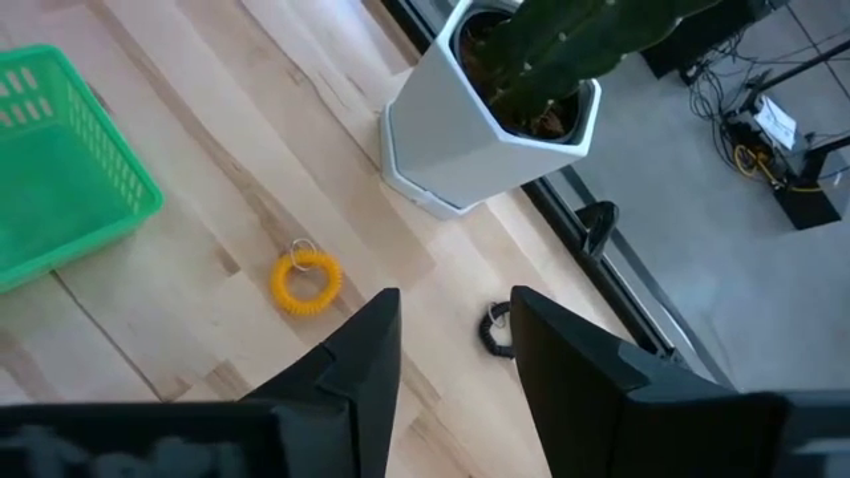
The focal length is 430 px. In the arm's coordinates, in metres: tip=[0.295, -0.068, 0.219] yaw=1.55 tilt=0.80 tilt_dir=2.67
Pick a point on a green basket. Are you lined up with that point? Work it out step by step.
Green basket: at (81, 194)
Spot straight below the gripper: (305, 359)
Error right in the picture ≈ -0.153 m
Error up in the picture ≈ 0.097 m
Picture right, in the arm's axes = (cos(yaw), sin(yaw)) = (cos(1.55), sin(1.55)) = (0.021, 1.000)
Picture up, in the arm's axes = (-sin(yaw), cos(yaw)) = (-1.000, 0.021)
Move = error right × picture right + error up × picture up = -0.153 × (0.021, 1.000) + 0.097 × (-1.000, 0.021) = (-0.100, -0.151) m
Target = tip + move = (0.295, -0.068) + (-0.100, -0.151) = (0.195, -0.219) m
Distance to move = √((-0.100)² + (-0.151)²) = 0.181 m
Lined up (within 0.02 m)? 0.181 ≥ 0.02, so no
